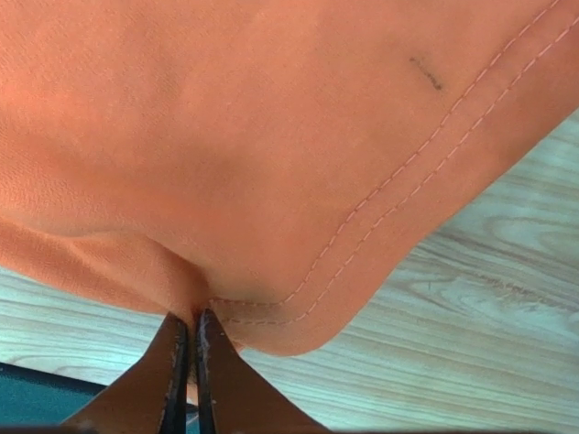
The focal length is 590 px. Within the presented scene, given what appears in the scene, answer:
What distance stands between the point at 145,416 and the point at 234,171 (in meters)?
0.066

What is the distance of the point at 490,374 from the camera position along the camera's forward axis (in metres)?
0.172

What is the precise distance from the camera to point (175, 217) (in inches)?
5.27

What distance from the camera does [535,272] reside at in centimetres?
16.0

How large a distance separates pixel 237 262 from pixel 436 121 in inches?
2.15

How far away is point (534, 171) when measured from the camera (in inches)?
5.81

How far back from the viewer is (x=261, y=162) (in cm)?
13.3

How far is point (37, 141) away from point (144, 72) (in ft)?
0.090

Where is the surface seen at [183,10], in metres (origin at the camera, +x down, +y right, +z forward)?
(-0.041, -0.021, 0.116)

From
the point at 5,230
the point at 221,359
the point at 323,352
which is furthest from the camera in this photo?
the point at 323,352

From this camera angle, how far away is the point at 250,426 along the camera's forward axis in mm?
78

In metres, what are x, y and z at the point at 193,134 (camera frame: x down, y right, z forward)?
(-0.018, -0.021, 0.127)

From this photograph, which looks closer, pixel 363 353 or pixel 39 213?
pixel 39 213

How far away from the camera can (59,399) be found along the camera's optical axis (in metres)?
0.149

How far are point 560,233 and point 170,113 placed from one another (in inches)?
3.92

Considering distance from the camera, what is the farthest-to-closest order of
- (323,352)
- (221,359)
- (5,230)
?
(323,352), (5,230), (221,359)

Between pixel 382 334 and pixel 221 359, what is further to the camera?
pixel 382 334

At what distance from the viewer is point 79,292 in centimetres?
13.5

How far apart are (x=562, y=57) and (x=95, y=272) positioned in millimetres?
112

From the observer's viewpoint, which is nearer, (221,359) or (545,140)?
(221,359)

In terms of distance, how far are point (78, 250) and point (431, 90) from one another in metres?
0.086

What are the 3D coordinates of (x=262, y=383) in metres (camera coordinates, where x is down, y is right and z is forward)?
(0.027, -0.005, 0.096)

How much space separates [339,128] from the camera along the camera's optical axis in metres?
0.134
